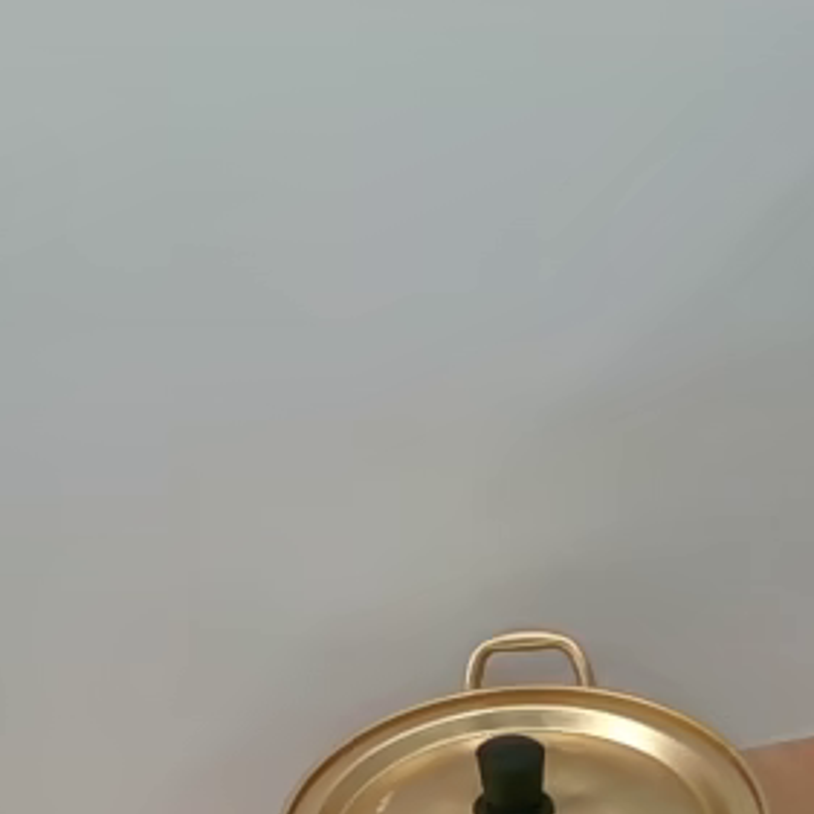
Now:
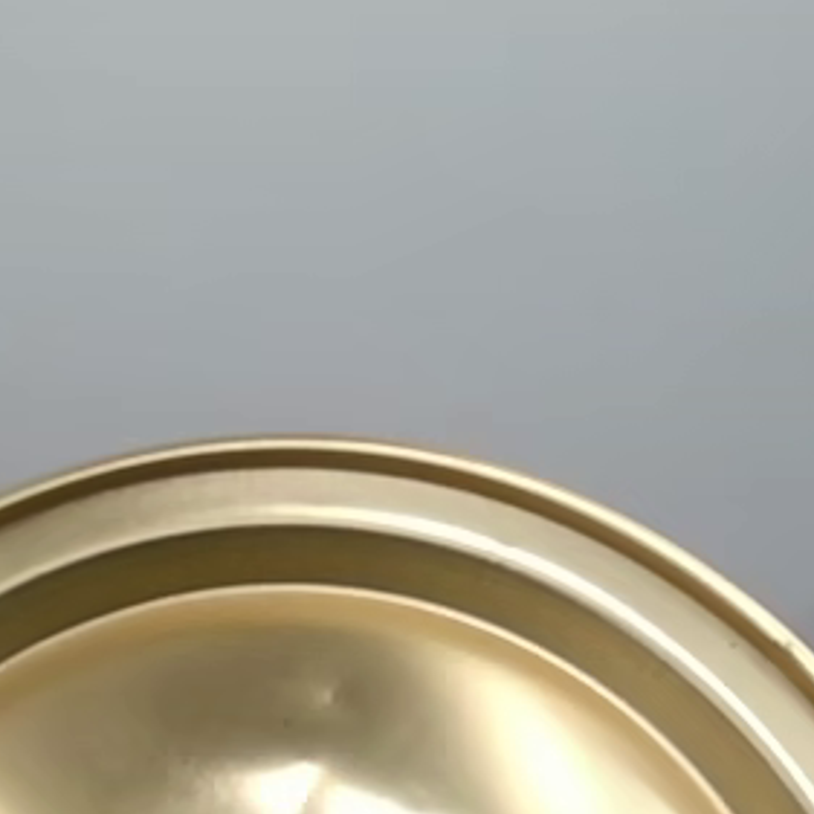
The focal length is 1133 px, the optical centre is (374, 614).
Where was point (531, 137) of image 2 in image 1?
out of view
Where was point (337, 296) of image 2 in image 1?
out of view
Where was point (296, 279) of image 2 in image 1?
out of view
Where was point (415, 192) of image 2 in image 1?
out of view
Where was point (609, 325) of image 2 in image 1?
out of view
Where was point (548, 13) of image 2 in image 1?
out of view
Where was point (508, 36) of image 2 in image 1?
out of view
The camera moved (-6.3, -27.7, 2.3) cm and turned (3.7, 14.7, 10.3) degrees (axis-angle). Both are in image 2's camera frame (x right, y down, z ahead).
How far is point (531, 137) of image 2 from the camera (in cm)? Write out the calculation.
Match in image 1: out of view, so can't triangulate
Estimated depth ≈ 33.1 cm
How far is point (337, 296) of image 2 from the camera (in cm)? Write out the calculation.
Match in image 1: out of view, so can't triangulate
Estimated depth ≈ 32.9 cm
